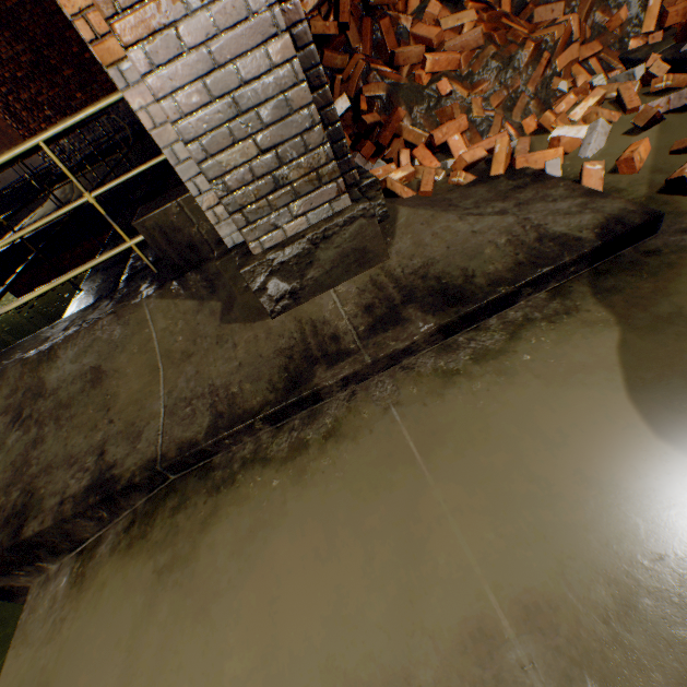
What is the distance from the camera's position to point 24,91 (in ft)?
28.5

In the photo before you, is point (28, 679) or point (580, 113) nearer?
point (28, 679)

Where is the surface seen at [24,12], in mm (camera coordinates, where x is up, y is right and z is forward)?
(7580, -7308, 7942)

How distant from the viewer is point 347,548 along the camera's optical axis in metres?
1.37

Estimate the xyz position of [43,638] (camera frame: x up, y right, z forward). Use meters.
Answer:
(-1.54, -1.57, 1.82)

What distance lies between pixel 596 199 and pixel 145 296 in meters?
3.00

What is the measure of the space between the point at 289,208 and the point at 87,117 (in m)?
1.41

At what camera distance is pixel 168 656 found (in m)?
1.34

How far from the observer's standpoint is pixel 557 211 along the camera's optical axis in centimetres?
205

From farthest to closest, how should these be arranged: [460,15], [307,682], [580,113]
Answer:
[460,15]
[580,113]
[307,682]

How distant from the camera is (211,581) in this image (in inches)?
58.1

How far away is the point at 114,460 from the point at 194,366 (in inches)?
26.9

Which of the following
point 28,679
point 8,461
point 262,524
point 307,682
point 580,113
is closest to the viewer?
point 307,682

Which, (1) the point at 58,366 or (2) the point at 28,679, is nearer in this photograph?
(2) the point at 28,679

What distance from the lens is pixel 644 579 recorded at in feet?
3.36

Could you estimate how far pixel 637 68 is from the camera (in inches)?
115

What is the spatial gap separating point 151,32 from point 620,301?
7.74ft

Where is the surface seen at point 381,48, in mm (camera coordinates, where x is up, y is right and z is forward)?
(2736, 351, 3236)

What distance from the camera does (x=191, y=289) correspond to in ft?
8.23

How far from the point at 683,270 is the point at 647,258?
0.16 meters

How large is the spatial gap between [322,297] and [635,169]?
7.02 feet

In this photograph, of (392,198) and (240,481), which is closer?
(240,481)

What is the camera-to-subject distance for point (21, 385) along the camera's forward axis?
2.53 m
